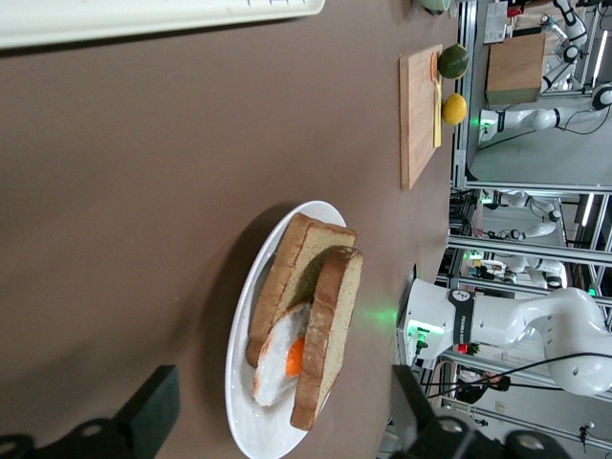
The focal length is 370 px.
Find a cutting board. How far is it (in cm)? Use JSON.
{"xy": [417, 88], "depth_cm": 70.4}
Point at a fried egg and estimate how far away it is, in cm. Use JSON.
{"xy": [279, 363], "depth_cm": 29.8}
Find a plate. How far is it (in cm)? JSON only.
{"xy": [264, 434], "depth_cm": 30.9}
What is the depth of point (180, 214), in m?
0.233
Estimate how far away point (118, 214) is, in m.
0.196
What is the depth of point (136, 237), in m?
0.207
